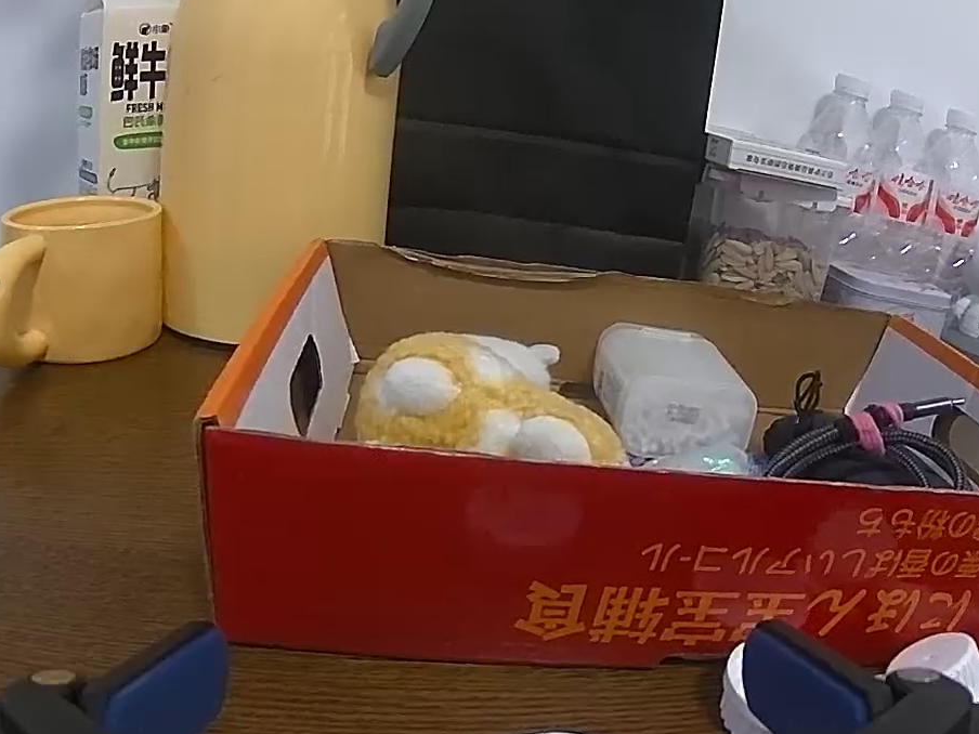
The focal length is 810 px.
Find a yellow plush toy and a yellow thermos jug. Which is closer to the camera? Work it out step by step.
Yellow plush toy: at (480, 404), depth ≈ 27.4 cm
Yellow thermos jug: at (286, 105), depth ≈ 39.2 cm
Compare the depths: 27.4 < 39.2
Answer: yellow plush toy
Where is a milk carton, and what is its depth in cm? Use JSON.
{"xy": [128, 73], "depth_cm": 44.5}
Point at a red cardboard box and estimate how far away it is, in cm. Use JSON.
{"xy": [600, 572], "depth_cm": 21.4}
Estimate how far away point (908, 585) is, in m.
0.23
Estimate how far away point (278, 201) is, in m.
0.41
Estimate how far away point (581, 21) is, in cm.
51.6
